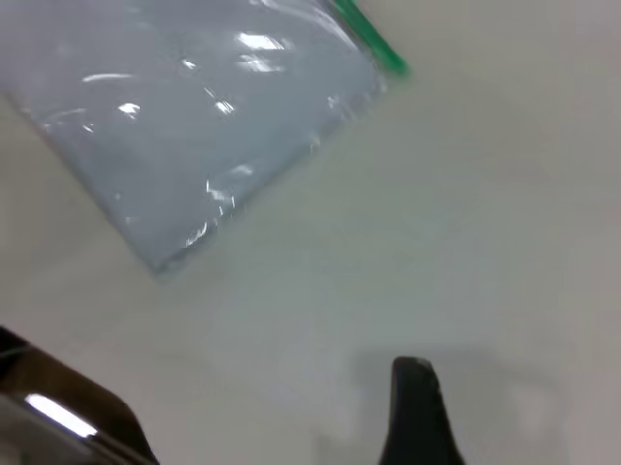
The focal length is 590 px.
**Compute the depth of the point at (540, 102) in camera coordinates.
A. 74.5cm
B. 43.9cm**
B.

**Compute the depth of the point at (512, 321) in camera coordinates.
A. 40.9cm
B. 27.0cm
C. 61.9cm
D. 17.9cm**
A.

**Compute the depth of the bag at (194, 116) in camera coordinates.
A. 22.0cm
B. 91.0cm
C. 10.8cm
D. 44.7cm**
D.

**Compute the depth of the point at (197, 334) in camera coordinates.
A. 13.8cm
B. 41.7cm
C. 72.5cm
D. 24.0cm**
B.

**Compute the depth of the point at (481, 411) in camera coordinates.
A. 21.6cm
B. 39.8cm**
B.

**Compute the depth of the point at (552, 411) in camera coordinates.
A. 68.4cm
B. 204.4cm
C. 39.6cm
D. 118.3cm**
C.

